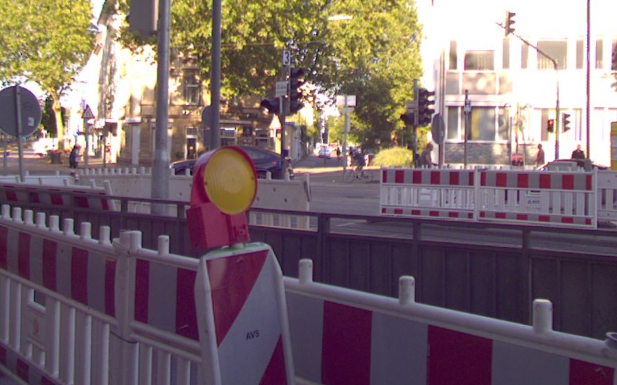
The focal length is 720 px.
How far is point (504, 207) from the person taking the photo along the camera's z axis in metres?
14.8

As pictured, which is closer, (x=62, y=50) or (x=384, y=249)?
(x=384, y=249)

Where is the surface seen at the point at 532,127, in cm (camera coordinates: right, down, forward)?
(1194, -339, 3862)

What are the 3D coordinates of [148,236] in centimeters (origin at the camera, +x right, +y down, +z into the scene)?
(-132, 34, 597)

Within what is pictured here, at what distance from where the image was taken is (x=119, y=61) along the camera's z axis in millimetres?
62506

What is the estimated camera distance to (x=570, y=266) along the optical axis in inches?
378

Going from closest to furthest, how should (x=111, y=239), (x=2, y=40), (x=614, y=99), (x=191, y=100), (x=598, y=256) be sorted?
(x=111, y=239)
(x=598, y=256)
(x=614, y=99)
(x=191, y=100)
(x=2, y=40)

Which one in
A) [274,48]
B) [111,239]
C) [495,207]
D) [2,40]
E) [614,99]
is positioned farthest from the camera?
[2,40]

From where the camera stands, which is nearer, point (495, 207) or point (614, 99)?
point (495, 207)

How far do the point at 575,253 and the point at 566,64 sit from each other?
1146 inches

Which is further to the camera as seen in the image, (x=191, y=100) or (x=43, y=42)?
(x=43, y=42)

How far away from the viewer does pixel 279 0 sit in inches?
1411

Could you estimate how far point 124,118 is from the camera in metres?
55.8

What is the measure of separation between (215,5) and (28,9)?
58687 mm

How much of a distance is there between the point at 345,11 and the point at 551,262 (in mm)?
39990

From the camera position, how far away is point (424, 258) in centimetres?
1019

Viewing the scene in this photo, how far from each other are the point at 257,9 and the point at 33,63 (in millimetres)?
34345

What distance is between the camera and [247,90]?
4273 centimetres

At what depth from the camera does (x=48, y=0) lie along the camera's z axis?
57.1 meters

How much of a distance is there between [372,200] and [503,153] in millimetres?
18117

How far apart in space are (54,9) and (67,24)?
203 inches

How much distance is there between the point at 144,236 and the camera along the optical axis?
598 centimetres

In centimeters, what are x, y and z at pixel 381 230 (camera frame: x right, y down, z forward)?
(140, 69, 1396)
